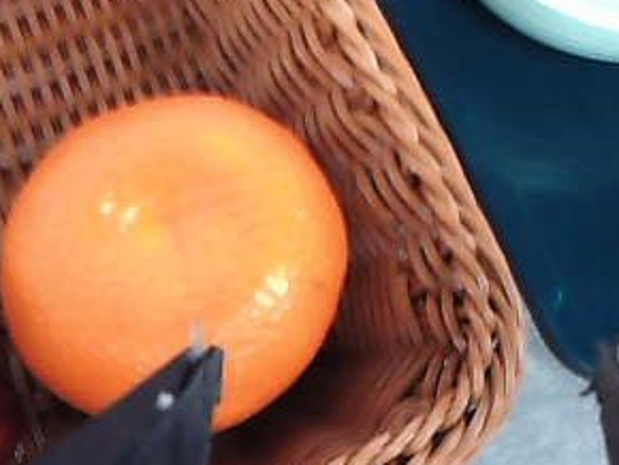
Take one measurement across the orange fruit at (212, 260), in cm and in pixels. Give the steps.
Actual span ~ 7.4 cm
Edges: (2, 234), (341, 277)
Span in pixels = sqrt((341 - 2)**2 + (277 - 234)**2) = 342 px
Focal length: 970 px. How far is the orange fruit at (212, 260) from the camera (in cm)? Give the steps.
Depth = focal length * actual span / span in pixels = 970 * 7.4 / 342 = 21.0 cm
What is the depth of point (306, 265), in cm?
20.9
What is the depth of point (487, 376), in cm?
21.0
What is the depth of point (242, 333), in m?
0.201
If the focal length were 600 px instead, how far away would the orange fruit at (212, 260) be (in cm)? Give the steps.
Depth = focal length * actual span / span in pixels = 600 * 7.4 / 342 = 13.0 cm
